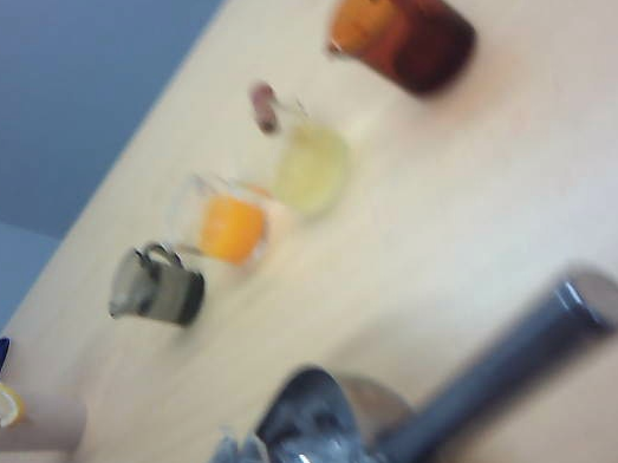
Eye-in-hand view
[request] Where along the depth axis is the spot at pixel 102,410, counting from the camera? In inches, please.
[reply] The spot at pixel 102,410 sits about 22.1 inches away.
[request] Where along the depth axis is the spot at pixel 175,356, counting from the camera? In inches, please.
[reply] The spot at pixel 175,356 sits about 18.3 inches away.
[request] Where along the depth axis is the spot at pixel 346,304, counting from the camera? In inches, please.
[reply] The spot at pixel 346,304 sits about 12.2 inches away.
[request] Where along the depth axis is the spot at pixel 59,60, counting from the camera? In inches, please.
[reply] The spot at pixel 59,60 sits about 75.2 inches away.
[request] Where along the depth axis is the spot at pixel 111,150, counting from the camera? In inches, please.
[reply] The spot at pixel 111,150 sits about 90.4 inches away.
[request] Where along the depth axis is the spot at pixel 451,299, counting from the camera? In inches, please.
[reply] The spot at pixel 451,299 sits about 10.0 inches away.
[request] Quick check: how far is the spot at pixel 102,410 from the spot at pixel 59,60? In inches, please.
[reply] Close to 67.1 inches.
